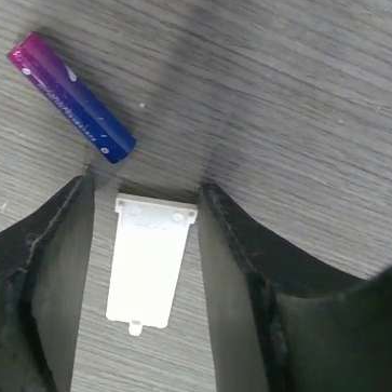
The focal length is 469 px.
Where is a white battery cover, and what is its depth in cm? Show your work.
Position in the image: (151, 258)
Endpoints: (112, 258), (181, 268)
Apparent size = √((181 − 112)² + (268 − 258)²) = 70 px
True size ≈ 2.5 cm
Depth = focal length × true size / apparent size = 469 × 2.5 / 70 = 16.8 cm
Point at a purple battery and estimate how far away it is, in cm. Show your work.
Position in the image: (72, 114)
Endpoints: (21, 43), (126, 156)
Apparent size = √((126 − 21)² + (156 − 43)²) = 154 px
True size ≈ 4.2 cm
Depth = focal length × true size / apparent size = 469 × 4.2 / 154 = 12.8 cm
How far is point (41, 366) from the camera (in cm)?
7.8
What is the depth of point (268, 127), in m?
0.14
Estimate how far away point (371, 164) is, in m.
0.14
